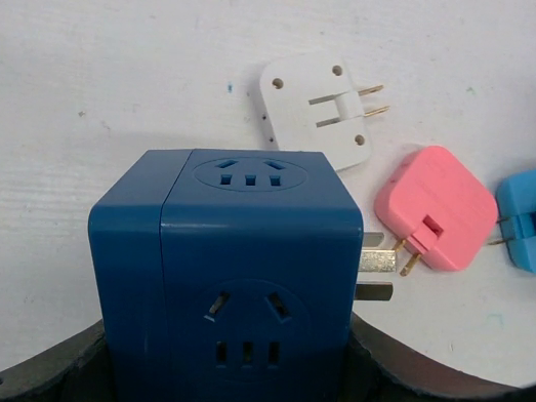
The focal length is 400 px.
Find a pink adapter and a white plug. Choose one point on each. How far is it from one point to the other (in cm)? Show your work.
Pink adapter: pixel (437, 207), depth ≈ 22.6 cm
White plug: pixel (308, 105), depth ≈ 21.1 cm
Offset across the image ≈ 9.2 cm
Depth offset = 22.6 - 21.1 = 1.5 cm
Total distance = √(offset across the image² + depth offset²) = √(9.2² + 1.5²) = 9.3 cm
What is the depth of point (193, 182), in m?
0.099
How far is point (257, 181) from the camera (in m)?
0.102
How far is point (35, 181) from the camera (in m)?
0.191
